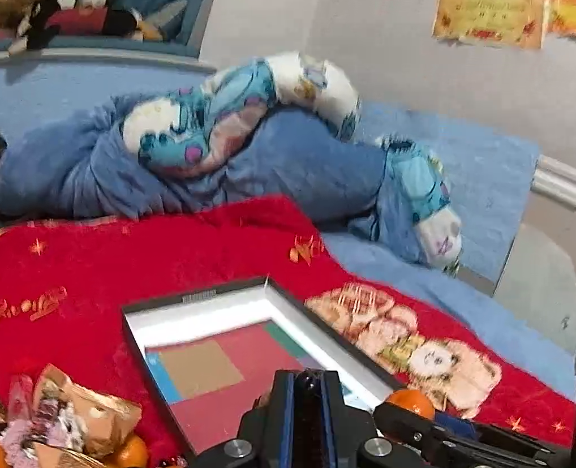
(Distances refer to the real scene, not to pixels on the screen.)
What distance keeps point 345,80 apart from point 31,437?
0.902 m

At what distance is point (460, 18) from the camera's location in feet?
2.693

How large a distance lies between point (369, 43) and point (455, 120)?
0.472 metres

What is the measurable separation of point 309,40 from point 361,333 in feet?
4.441

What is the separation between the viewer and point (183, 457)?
0.233 meters

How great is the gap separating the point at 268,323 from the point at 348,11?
4.226 ft

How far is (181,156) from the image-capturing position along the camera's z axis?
711 mm

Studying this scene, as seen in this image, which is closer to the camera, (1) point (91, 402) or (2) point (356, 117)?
(1) point (91, 402)

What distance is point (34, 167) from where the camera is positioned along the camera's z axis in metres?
0.576

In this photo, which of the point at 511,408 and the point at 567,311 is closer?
the point at 511,408

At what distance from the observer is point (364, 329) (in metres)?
0.451

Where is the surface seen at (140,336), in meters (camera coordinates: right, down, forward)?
(-0.167, 0.110, 0.352)

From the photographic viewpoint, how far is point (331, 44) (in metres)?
1.258

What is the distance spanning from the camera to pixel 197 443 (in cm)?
24.3

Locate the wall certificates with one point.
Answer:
[489,12]

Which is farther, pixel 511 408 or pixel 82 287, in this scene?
pixel 82 287

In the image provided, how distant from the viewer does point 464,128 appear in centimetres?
85.8

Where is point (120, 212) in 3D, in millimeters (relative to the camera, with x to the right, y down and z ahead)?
(-345, -55, 662)
